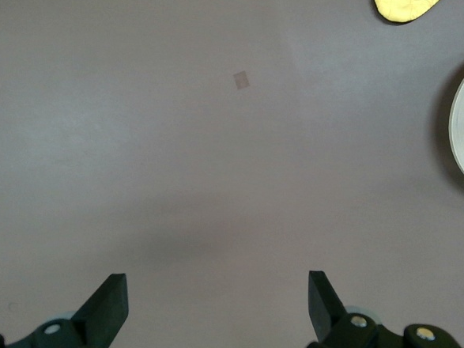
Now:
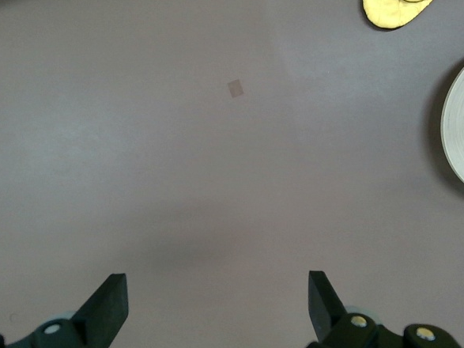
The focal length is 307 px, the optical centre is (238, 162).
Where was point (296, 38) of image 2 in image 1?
[305, 30]
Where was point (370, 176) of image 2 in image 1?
[375, 173]
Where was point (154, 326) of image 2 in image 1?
[153, 318]
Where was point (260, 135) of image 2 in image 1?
[265, 128]
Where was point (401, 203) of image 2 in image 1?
[405, 201]
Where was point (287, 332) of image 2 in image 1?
[287, 327]
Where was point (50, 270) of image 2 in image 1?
[49, 260]
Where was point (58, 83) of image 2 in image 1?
[59, 70]
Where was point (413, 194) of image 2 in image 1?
[418, 191]
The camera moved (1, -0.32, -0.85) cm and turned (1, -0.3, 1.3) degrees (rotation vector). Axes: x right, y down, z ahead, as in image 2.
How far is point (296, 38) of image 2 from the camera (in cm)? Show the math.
Same point in image 1: (305, 30)
Lens distortion: small
Corrected for the turn = (305, 30) rotated by (-1, 0.3, -1.3) degrees = (303, 35)
Shift in x = 303 - 296 = 7 px, too small to triangulate
Depth ≈ 56.5 cm
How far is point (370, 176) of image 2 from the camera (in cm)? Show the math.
Same point in image 1: (375, 173)
Lens distortion: small
Corrected for the turn = (375, 173) rotated by (-1, 0.3, -1.3) degrees = (377, 175)
Shift in x = 377 - 370 = 7 px, too small to triangulate
Depth ≈ 58.0 cm
